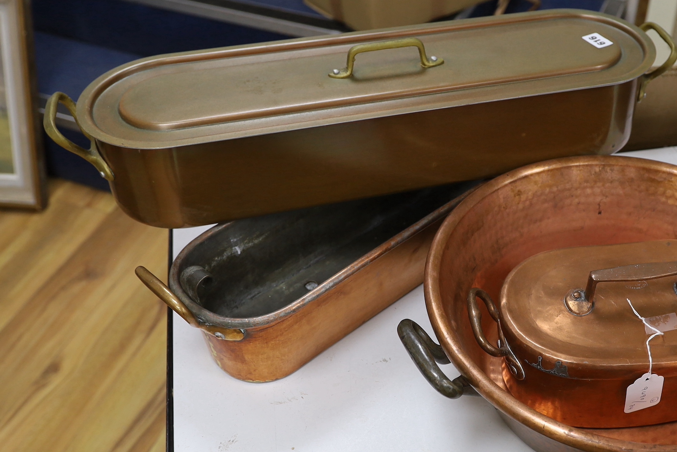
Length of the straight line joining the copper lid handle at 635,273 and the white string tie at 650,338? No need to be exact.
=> 60 millimetres
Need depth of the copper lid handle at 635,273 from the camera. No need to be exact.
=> 881 millimetres
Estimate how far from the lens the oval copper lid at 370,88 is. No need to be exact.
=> 950 millimetres
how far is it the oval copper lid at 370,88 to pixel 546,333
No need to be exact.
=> 299 millimetres
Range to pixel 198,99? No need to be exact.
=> 926 millimetres
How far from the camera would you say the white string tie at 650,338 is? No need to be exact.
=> 879 millimetres
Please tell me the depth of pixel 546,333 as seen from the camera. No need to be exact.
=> 876 millimetres
